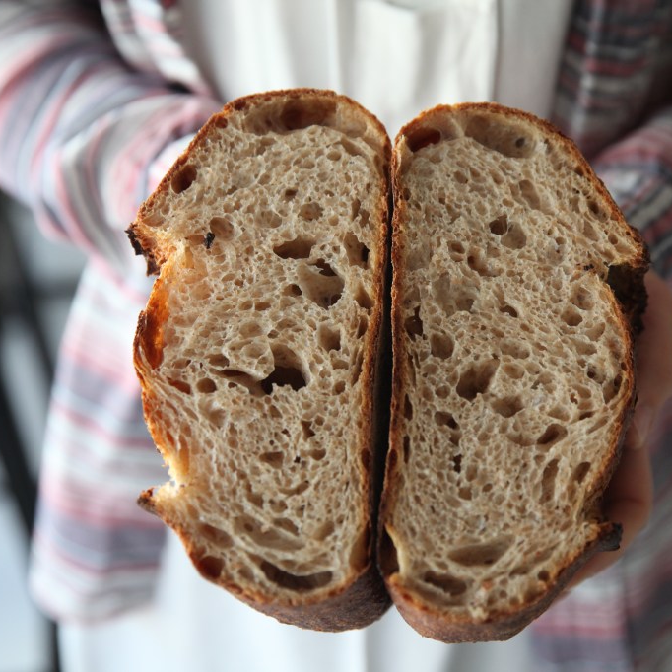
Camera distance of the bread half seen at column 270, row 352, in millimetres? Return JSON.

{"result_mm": 538}

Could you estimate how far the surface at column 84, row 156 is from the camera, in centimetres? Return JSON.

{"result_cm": 68.1}

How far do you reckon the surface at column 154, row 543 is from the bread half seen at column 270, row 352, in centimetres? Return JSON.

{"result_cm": 28.2}

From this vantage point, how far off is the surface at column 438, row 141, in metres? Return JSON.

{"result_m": 0.569}

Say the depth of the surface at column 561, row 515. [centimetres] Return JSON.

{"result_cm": 53.4}

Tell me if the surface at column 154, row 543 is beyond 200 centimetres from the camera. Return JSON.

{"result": false}

